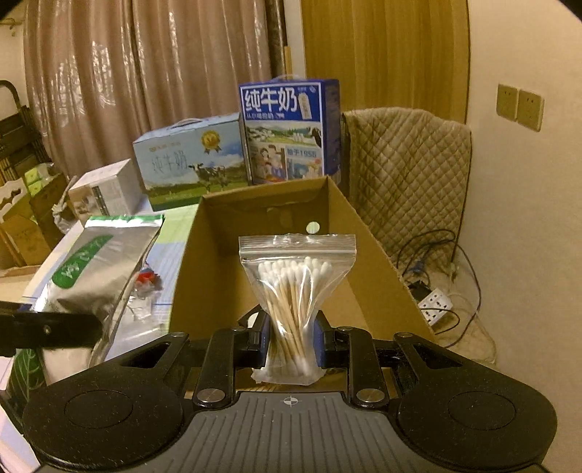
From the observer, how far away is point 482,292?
0.68 metres

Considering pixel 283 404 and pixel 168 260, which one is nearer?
pixel 283 404

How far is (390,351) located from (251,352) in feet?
0.16

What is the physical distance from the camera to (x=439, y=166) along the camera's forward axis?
674mm

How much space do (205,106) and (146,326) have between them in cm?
138.4

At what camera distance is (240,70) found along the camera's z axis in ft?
3.93

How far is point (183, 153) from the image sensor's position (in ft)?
1.91

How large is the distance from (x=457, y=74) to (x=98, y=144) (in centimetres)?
192.2

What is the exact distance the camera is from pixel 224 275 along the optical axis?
44.1cm

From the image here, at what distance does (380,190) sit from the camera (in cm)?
70.5

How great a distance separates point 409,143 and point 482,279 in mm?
466

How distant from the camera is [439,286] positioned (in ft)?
2.65

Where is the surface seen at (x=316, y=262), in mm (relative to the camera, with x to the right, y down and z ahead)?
(13, 5, 139)

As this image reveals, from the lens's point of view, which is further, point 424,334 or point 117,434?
point 424,334

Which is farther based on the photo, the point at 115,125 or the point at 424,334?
the point at 115,125

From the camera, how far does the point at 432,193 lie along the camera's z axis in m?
0.71

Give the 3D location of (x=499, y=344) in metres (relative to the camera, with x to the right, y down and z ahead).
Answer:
(0.609, 0.268, 0.584)

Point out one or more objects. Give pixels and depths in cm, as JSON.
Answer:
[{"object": "cardboard box", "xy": [378, 262], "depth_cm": 27.5}, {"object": "power strip", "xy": [435, 306], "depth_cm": 63.4}, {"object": "quilted chair", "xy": [407, 175], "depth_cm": 68.7}, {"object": "foil pouch", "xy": [95, 266], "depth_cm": 14.4}]
